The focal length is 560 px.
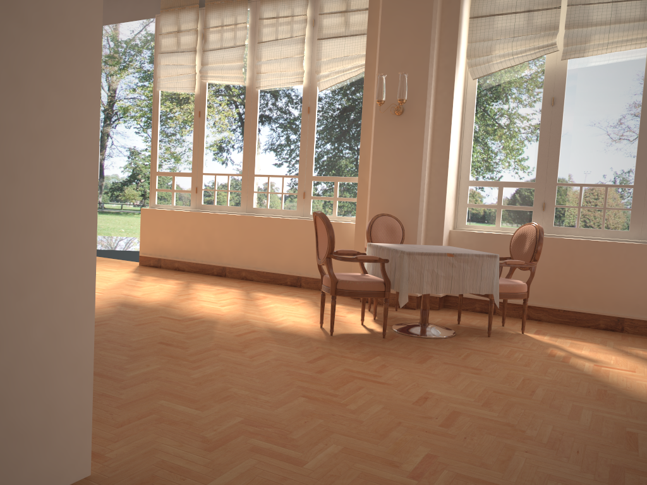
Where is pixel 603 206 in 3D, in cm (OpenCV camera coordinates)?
(257, -39, 515)

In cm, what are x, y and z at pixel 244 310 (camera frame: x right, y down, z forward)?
(-70, 55, 501)

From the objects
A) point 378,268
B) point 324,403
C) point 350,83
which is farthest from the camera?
point 350,83

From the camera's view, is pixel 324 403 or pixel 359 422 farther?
pixel 324 403

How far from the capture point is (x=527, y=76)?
17.8 feet

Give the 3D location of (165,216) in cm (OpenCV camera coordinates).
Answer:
(-212, -44, 753)

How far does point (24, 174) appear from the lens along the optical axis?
1626mm

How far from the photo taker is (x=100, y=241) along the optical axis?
13207 mm

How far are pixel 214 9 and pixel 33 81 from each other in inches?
241

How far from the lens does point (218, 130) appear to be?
285 inches

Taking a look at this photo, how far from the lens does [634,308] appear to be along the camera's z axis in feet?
16.1

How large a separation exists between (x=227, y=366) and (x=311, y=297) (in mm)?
2703

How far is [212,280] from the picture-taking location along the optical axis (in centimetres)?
679

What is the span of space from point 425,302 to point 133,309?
2465 millimetres

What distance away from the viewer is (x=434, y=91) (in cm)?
545

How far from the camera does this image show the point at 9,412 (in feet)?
5.41

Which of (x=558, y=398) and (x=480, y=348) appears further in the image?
(x=480, y=348)

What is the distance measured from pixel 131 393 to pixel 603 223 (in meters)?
4.35

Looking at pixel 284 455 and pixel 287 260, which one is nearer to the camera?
pixel 284 455

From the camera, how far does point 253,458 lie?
2.12 m

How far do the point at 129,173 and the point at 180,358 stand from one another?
35.4 ft

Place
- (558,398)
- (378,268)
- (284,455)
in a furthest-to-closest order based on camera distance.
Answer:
(378,268), (558,398), (284,455)

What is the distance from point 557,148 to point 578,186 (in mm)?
408
